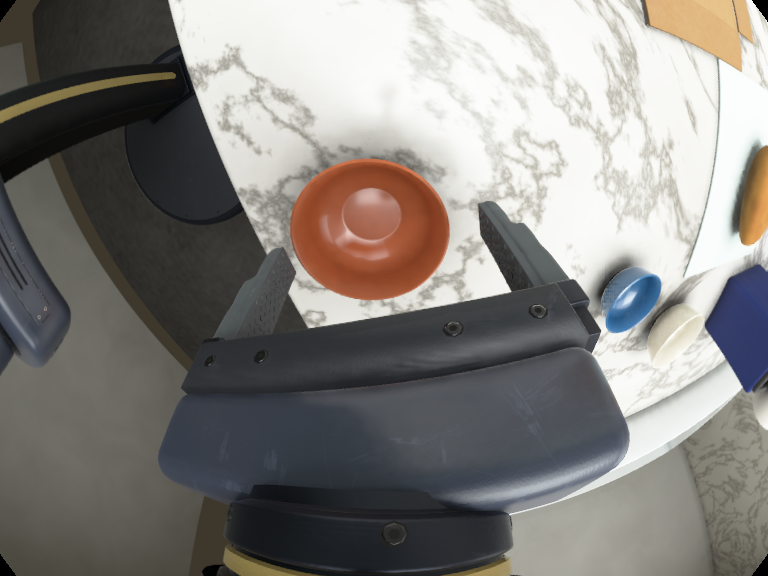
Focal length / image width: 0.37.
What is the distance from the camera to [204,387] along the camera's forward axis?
6.5 cm

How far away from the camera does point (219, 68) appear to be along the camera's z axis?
125 mm

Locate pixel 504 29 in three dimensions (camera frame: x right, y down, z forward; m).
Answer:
(0.075, -0.161, 0.111)

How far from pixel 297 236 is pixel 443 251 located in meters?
0.090

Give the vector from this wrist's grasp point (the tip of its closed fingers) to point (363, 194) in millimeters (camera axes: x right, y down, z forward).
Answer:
(-12, -36, 28)

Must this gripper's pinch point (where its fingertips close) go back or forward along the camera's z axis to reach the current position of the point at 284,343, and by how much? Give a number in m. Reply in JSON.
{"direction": "back", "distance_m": 0.082}

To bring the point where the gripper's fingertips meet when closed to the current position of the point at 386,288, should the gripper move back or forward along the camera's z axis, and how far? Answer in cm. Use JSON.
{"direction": "forward", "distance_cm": 4.1}

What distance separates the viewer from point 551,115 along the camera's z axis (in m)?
0.144

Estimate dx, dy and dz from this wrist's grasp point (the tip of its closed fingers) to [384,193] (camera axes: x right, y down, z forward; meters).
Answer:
(0.003, -0.036, 0.028)

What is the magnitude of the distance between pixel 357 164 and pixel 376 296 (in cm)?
9.0

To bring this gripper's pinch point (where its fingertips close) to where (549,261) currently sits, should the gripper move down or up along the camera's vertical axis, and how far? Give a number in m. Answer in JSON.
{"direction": "down", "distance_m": 0.018}

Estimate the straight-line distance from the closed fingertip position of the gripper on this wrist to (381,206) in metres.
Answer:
0.044

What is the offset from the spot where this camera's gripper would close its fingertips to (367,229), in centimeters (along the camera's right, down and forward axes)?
(-1.0, -1.5, 4.5)

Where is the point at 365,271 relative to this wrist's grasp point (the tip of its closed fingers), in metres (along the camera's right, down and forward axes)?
(-0.011, 0.015, 0.052)

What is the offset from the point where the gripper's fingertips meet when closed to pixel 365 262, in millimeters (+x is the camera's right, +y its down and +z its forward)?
(-11, 8, 53)

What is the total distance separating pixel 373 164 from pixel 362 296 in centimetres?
8.9

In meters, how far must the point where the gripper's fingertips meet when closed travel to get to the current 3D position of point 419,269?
0.045

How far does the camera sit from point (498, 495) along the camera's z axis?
0.109 ft

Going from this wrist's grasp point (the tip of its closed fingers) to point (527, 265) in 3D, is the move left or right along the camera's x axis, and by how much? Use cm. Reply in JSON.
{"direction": "right", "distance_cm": 5.3}

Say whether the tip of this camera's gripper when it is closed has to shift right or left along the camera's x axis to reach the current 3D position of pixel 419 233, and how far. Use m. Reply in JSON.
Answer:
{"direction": "right", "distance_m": 0.027}
